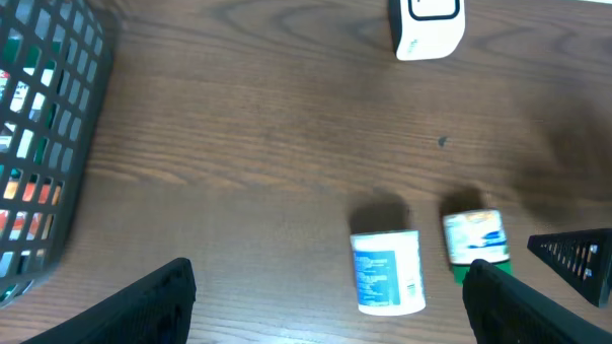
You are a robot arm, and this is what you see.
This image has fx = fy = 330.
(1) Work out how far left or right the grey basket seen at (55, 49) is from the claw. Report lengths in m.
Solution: Left by 0.283 m
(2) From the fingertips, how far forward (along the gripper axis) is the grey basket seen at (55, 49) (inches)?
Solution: 11.2 in
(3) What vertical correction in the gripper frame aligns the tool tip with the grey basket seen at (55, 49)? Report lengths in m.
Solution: Up by 0.027 m
